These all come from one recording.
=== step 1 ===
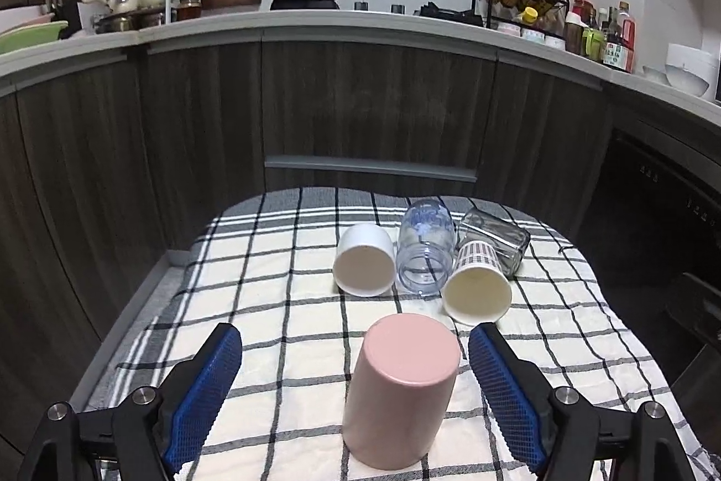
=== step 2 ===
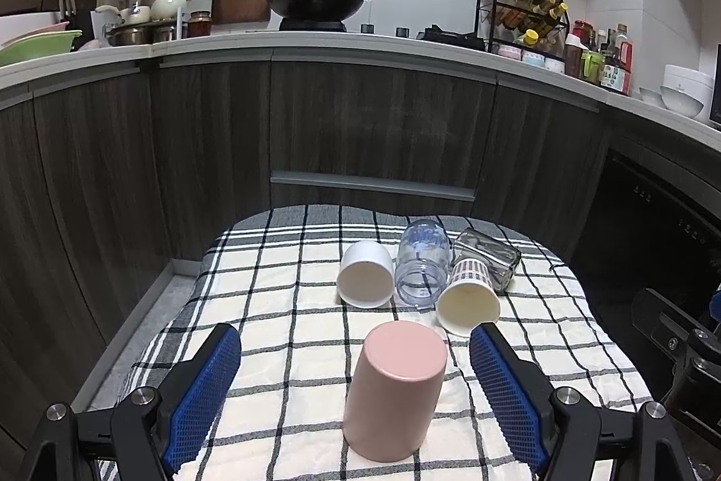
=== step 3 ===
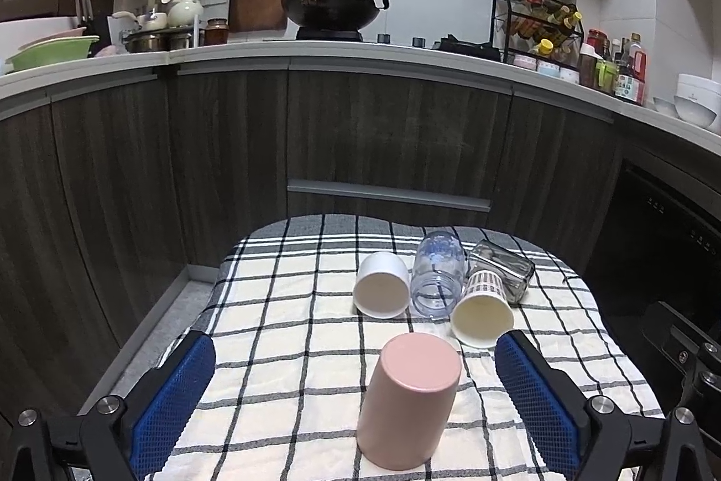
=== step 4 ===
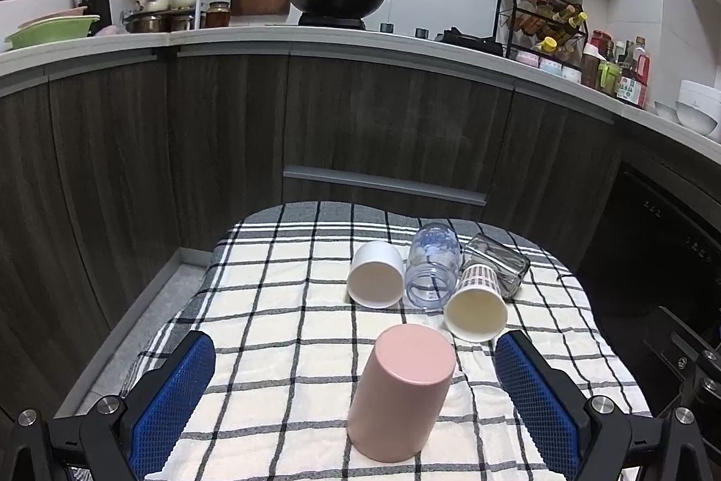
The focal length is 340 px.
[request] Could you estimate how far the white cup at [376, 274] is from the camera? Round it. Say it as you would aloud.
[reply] Thirty-nine centimetres.
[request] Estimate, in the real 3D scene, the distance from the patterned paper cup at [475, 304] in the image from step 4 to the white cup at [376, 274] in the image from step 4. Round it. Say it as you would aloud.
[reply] Twelve centimetres.
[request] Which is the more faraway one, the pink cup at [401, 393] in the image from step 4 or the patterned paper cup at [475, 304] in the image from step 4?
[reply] The patterned paper cup.
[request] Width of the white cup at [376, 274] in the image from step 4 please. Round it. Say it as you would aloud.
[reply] Seven centimetres.
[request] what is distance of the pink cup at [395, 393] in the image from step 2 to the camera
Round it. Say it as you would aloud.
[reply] Twenty centimetres.
